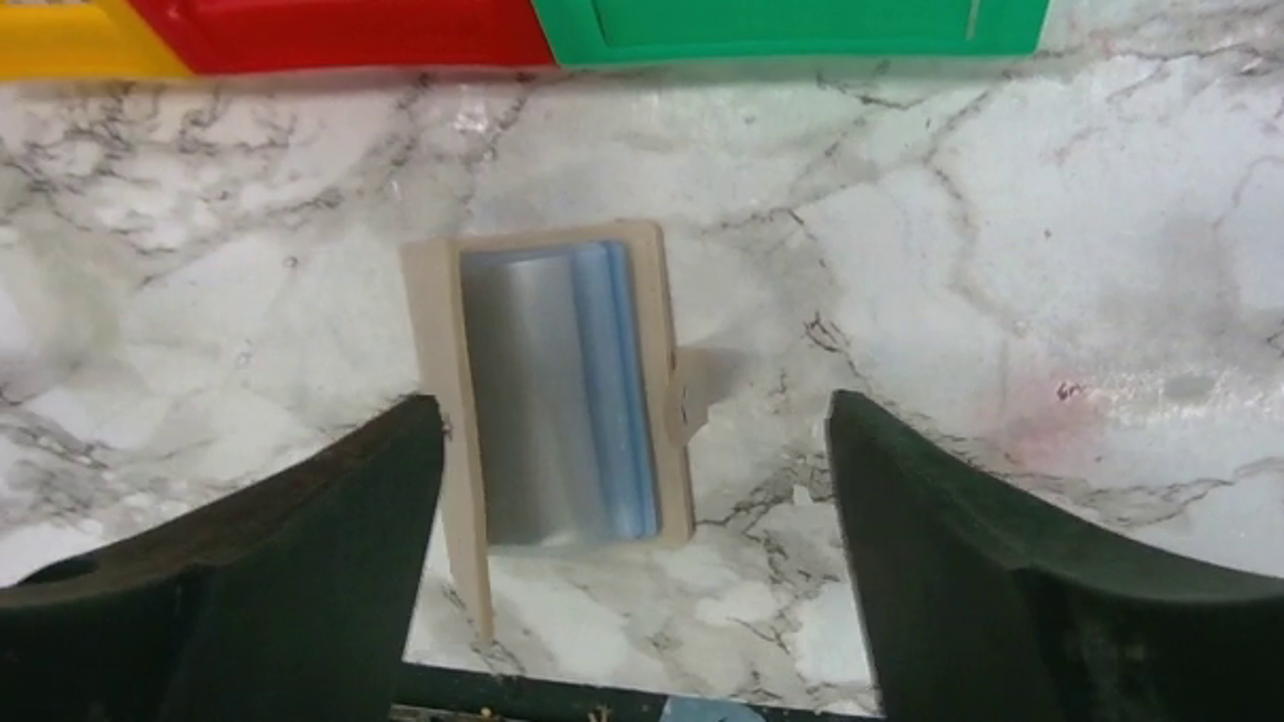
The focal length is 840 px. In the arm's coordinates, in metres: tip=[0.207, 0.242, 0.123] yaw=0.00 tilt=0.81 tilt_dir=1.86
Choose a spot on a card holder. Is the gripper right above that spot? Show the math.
Card holder: at (550, 364)
Going straight down, the gripper lands at: (753, 332)
Gap right in the picture ≈ -0.063 m
Gap up in the picture ≈ -0.010 m
Picture right, in the arm's axes = (cos(yaw), sin(yaw)) = (cos(0.00), sin(0.00)) = (1.000, 0.000)
Picture up, in the arm's axes = (-sin(yaw), cos(yaw)) = (0.000, 1.000)
Move = gap right × picture right + gap up × picture up = -0.063 × (1.000, 0.000) + (-0.010) × (0.000, 1.000) = (-0.063, -0.010) m
Target = tip + move = (0.207, 0.242) + (-0.063, -0.010) = (0.144, 0.232) m
Length of the move = √((-0.063)² + (-0.010)²) = 0.064 m
Lined up (within 0.02 m)? 0.064 ≥ 0.02, so no
